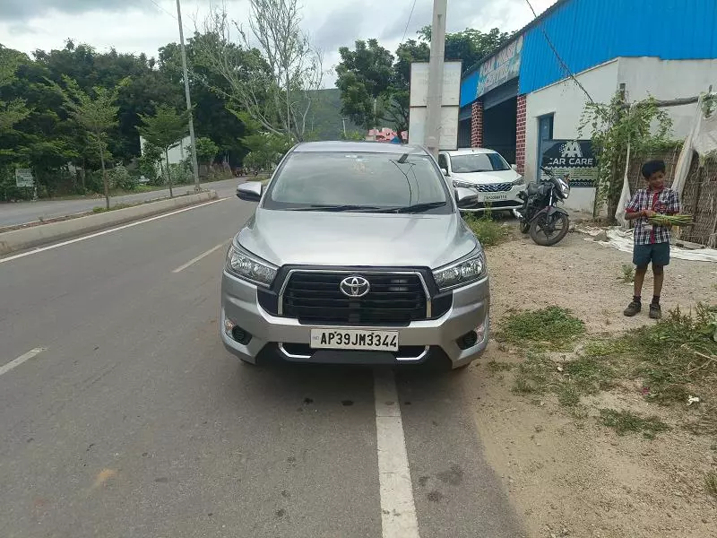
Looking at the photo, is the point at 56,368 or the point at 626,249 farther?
the point at 626,249

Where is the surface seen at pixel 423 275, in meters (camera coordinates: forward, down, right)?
(3.38, 0.04, 0.40)

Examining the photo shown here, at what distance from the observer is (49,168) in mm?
29094

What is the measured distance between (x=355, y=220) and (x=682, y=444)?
2.49 m

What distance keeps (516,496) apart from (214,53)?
28.6 meters

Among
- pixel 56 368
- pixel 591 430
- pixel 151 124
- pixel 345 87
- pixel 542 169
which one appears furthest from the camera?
pixel 345 87

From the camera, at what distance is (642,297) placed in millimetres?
5848

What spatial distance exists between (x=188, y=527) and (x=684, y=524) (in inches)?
88.9

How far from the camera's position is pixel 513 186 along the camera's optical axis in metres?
12.5

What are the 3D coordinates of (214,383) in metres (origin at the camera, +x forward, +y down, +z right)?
(4.08, 0.85, -1.07)

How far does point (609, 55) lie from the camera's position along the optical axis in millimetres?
11547

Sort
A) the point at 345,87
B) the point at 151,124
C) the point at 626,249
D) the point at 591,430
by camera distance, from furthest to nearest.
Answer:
the point at 345,87 > the point at 151,124 > the point at 626,249 > the point at 591,430

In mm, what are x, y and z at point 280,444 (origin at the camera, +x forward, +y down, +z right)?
(3219, 1030, -461)

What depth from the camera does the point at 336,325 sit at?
337 centimetres

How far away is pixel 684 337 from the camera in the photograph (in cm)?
442

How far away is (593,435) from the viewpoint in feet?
10.8

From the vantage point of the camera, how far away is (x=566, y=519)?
8.40 feet

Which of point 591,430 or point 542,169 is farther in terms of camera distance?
point 542,169

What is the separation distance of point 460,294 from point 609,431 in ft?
3.96

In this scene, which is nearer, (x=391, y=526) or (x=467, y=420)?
(x=391, y=526)

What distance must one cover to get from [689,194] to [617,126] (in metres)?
2.11

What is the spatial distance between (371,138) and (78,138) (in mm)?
14585

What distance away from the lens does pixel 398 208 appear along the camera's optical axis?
434cm
